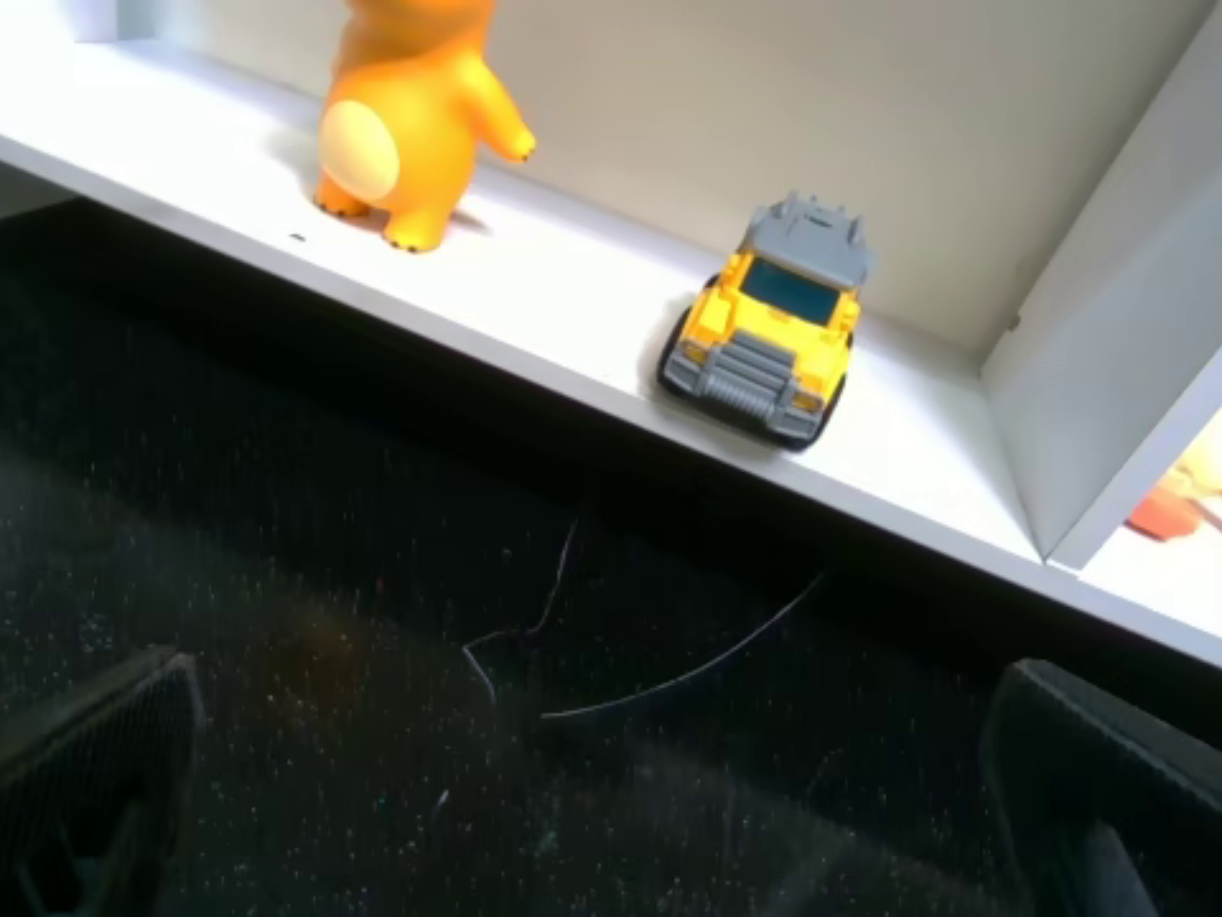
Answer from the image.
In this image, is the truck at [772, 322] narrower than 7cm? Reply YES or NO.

YES

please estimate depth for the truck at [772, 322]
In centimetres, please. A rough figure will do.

28cm

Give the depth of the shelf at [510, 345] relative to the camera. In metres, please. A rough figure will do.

0.31m

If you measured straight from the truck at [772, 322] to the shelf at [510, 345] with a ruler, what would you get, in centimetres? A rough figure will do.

10cm

